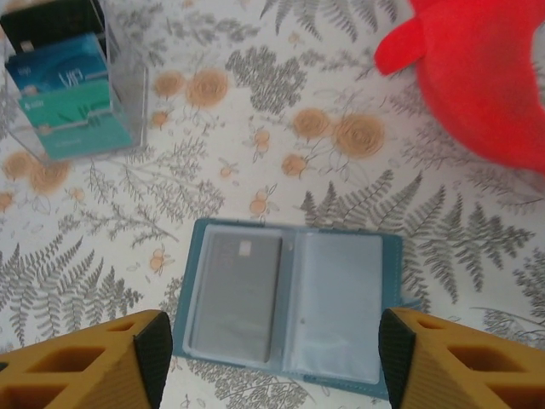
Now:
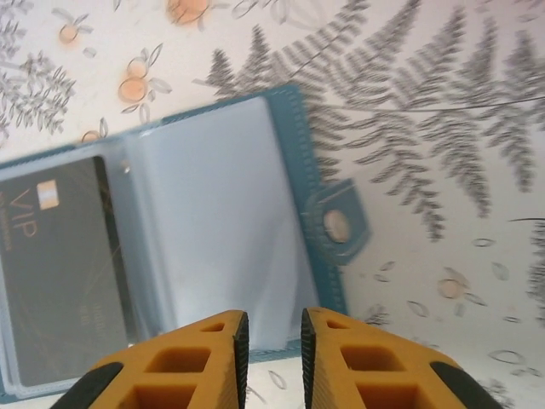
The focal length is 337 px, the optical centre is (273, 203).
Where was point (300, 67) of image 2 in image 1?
[353, 206]
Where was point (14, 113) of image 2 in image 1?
[188, 211]
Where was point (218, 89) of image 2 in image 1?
[306, 212]
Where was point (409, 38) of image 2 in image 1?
[414, 198]
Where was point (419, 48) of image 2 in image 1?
[420, 204]
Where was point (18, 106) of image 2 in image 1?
[191, 207]
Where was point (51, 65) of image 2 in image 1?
[213, 187]
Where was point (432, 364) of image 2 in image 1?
on the gripper
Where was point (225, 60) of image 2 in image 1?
[311, 197]
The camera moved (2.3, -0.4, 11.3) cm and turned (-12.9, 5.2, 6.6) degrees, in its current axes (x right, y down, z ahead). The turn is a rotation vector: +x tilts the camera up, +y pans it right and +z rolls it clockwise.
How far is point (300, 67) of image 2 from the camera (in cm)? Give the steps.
In image 1: (353, 206)
Lens distortion: small
Without the rotation = (353, 206) rotated by (12.9, -5.2, -6.6) degrees = (318, 122)
Shift in y = 122 - 67 = 55 px
Pixels from centre = 122 - 203 = -81 px
Depth = (focal length * move down - pixels from centre * move ahead) / shift = (337 * (-0.4) - (-81) * 11.3) / 55 = (-134.8 - (-915.3)) / 55 = 780.5 / 55 = 14.2 cm
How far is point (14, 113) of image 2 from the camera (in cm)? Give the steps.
In image 1: (188, 211)
Lens distortion: small
Without the rotation = (188, 211) rotated by (12.9, -5.2, -6.6) degrees = (150, 146)
Shift in x = 150 - 14 = 136 px
Pixels from centre = 150 - 273 = -123 px
Depth = (focal length * move right - pixels from centre * move ahead) / shift = (337 * 2.3 - (-123) * 11.3) / 136 = (775.1 - (-1389.9)) / 136 = 2165 / 136 = 15.9 cm
